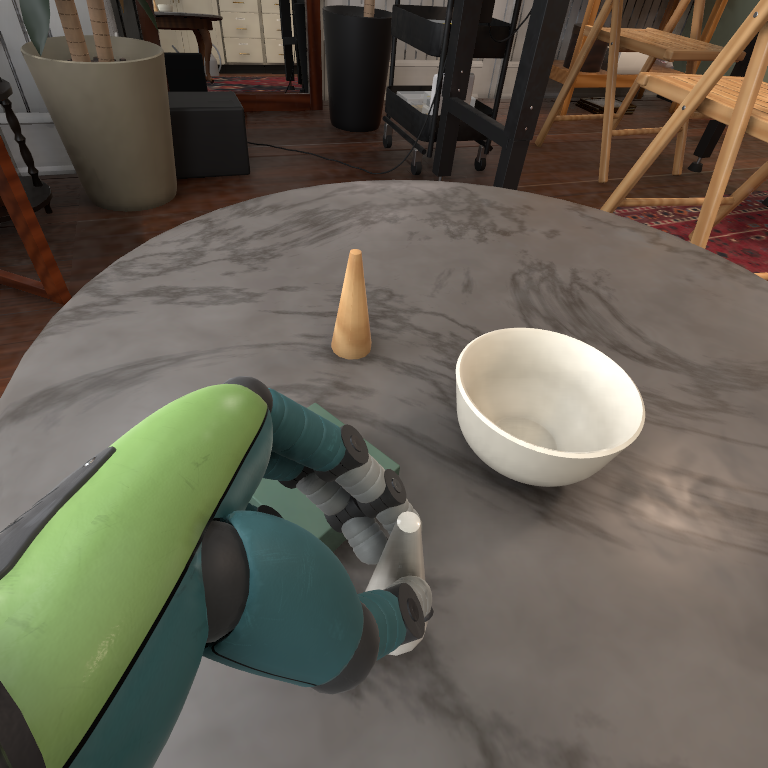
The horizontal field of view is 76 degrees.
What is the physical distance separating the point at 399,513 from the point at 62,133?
1624mm

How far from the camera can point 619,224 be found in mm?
612

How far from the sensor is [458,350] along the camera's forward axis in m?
0.40

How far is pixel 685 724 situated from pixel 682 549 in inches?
3.71

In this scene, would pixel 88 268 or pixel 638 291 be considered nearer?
pixel 638 291

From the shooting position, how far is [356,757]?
20.3cm

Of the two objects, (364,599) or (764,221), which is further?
(764,221)

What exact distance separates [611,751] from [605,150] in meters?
2.14

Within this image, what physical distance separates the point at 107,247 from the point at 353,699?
1.42 m

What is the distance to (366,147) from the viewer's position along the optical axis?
6.783 feet

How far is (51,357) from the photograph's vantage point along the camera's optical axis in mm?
359

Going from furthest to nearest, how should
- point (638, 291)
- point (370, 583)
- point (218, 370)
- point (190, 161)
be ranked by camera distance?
1. point (190, 161)
2. point (638, 291)
3. point (218, 370)
4. point (370, 583)

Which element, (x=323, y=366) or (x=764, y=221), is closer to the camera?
(x=323, y=366)

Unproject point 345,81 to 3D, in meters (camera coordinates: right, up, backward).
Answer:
(-0.161, 1.263, -2.056)

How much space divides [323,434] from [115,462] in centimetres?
7.1

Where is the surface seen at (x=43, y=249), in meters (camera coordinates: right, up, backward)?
(-0.722, 0.285, -1.045)

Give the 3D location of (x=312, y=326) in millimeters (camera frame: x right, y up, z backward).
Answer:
(-60, 48, -411)

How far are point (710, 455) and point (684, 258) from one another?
12.24 inches

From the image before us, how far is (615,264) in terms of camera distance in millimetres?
534

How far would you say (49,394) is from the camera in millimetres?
333

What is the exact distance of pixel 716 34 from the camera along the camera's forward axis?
9.203 feet

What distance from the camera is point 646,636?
0.25 m

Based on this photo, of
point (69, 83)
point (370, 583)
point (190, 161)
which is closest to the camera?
point (370, 583)
